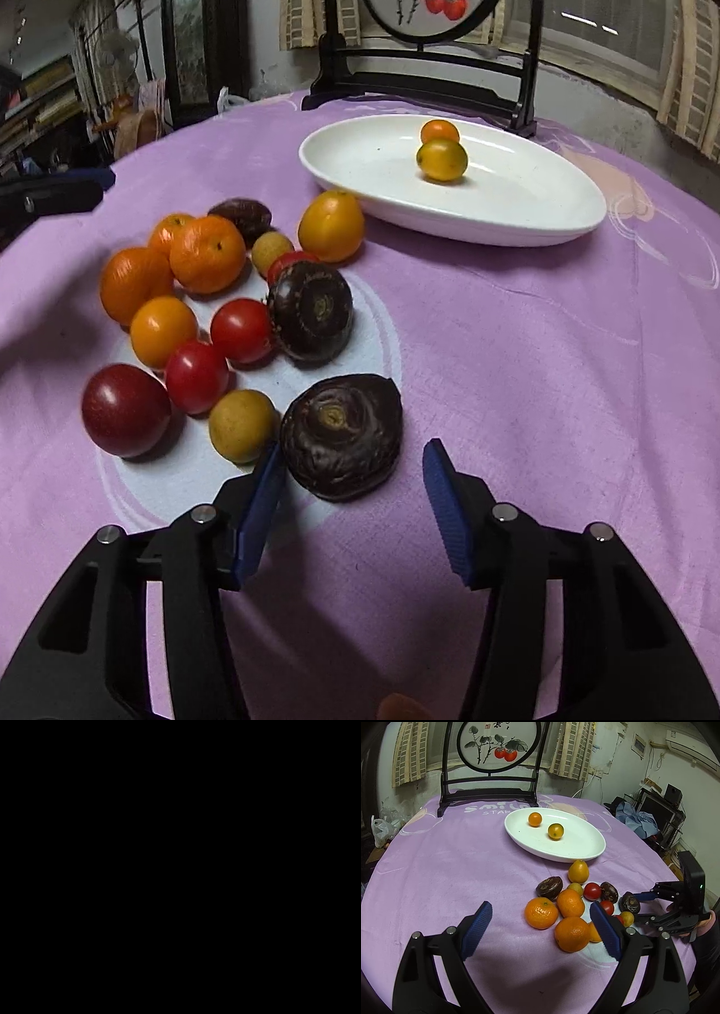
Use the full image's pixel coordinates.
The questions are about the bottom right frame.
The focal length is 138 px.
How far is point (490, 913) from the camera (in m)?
0.11
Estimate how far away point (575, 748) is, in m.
0.70
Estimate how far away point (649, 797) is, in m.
1.06
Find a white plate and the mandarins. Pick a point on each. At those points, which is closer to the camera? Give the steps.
White plate: at (585, 850), depth ≈ 31.8 cm
Mandarins: at (541, 913), depth ≈ 15.7 cm
Compare the depths: 15.7 < 31.8
Closer: mandarins
